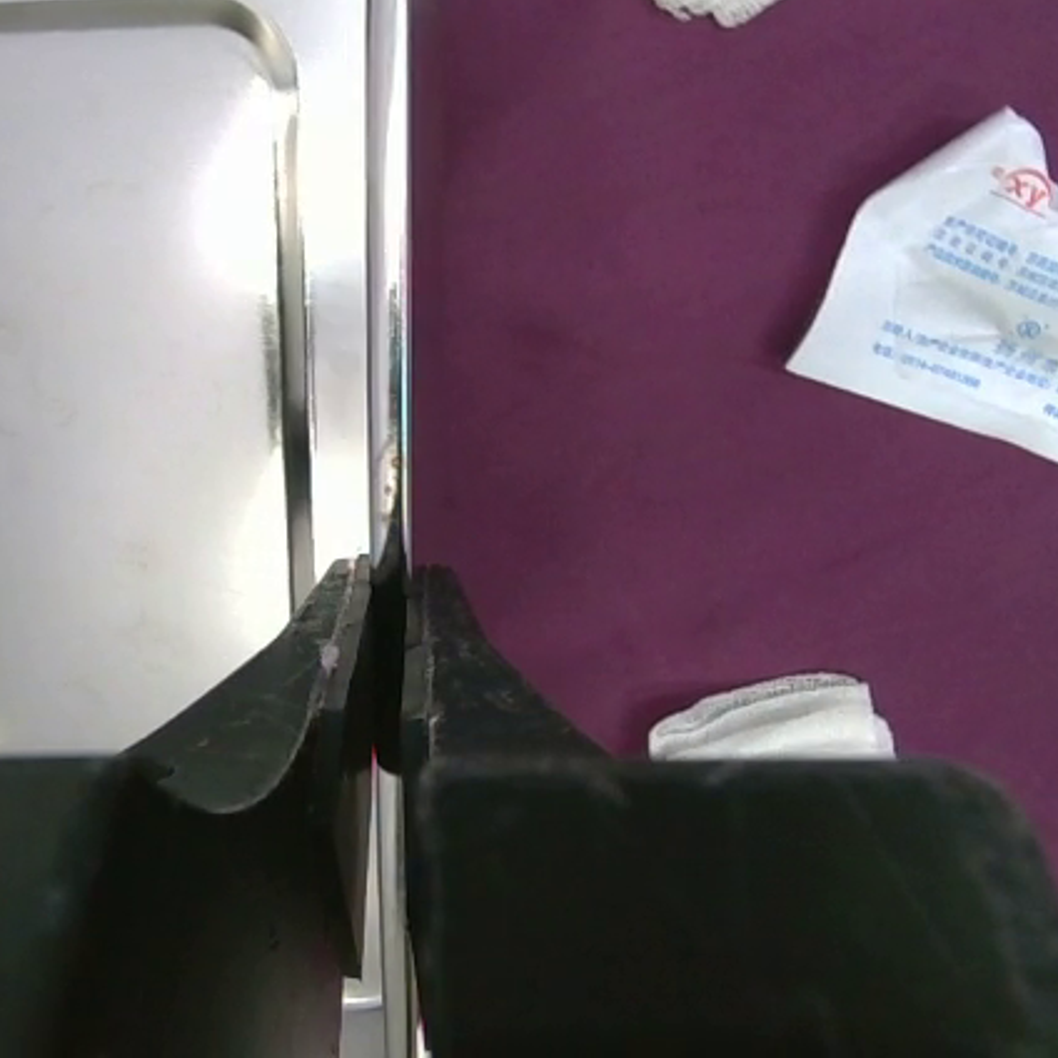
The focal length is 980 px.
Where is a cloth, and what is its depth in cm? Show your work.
Position in the image: (794, 714)
Endpoints: (664, 718), (876, 715)
Size in the image = √((876 - 664)² + (718 - 715)²) = 212 px
Physical size ≈ 4.3 cm
Depth = focal length · physical size / size in the image = 980 · 4.3 / 212 = 19.9 cm
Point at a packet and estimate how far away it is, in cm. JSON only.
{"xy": [1034, 315], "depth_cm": 17.0}
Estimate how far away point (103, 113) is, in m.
0.18
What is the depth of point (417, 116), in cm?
17.3
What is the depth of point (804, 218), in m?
0.17
